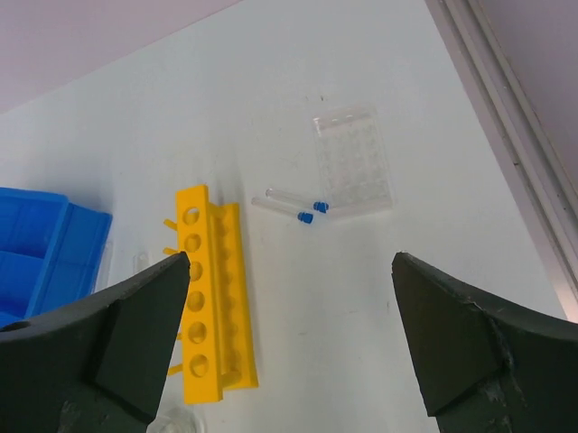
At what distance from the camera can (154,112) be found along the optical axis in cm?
58.1

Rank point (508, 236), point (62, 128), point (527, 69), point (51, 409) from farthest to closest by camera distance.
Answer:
point (62, 128) → point (527, 69) → point (508, 236) → point (51, 409)

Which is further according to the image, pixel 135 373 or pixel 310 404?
pixel 310 404

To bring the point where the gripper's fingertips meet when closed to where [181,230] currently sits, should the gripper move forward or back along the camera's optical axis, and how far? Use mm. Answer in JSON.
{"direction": "forward", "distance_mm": 250}

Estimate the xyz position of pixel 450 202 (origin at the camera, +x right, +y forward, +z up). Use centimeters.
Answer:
(18.1, 40.4, 1.9)

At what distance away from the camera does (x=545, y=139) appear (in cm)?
40.1

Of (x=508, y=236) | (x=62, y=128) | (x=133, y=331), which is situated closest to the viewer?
(x=133, y=331)

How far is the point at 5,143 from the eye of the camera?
0.678 meters

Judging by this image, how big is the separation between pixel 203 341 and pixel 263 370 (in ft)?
0.332

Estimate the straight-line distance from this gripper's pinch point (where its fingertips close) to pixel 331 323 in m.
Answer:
0.285

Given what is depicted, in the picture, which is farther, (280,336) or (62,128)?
(62,128)

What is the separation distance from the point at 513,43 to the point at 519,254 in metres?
0.259

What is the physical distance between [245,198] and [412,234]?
224 mm

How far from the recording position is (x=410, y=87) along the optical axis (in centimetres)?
45.5

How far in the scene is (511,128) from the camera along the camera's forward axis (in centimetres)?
41.2

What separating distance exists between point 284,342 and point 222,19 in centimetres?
52.1

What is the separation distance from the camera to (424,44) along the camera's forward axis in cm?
46.4

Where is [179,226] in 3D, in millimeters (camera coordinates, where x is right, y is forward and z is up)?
(-130, 402, -9)

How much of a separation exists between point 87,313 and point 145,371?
3.3 centimetres

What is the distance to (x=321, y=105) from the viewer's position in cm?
48.8

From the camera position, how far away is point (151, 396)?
0.109 metres

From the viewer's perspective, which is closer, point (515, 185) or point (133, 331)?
point (133, 331)

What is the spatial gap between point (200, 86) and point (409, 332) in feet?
1.770

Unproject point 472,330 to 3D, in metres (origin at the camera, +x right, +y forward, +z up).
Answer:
(0.042, 0.083, -0.026)

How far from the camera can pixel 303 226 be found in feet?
1.480

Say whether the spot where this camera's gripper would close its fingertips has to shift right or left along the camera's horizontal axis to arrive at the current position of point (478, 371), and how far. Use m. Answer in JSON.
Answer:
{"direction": "right", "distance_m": 0.044}

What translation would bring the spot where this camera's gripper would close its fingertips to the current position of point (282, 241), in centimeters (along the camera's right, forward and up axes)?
(-1.3, 30.6, -1.2)
